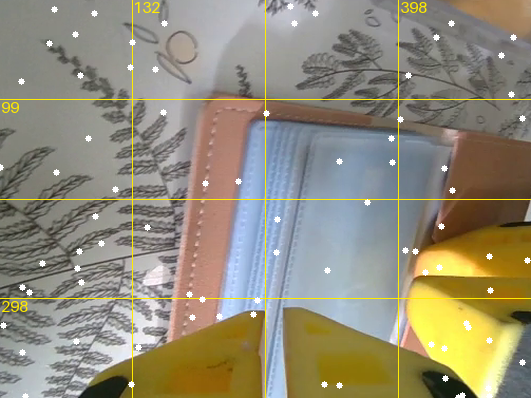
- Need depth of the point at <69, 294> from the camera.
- Somewhere near 9.8 cm.
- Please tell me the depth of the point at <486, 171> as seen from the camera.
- Maybe 16.1 cm.
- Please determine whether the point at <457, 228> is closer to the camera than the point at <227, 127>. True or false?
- False.
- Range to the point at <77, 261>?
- 9.6 cm, roughly.
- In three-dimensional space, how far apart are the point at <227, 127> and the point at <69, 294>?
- roughly 5.5 cm
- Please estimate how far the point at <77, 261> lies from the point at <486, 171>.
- Roughly 14.9 cm in a straight line.
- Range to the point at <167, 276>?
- I'd say 11.1 cm.
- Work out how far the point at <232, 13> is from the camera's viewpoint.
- About 9.7 cm.
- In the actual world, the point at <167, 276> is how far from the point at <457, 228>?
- roughly 11.6 cm
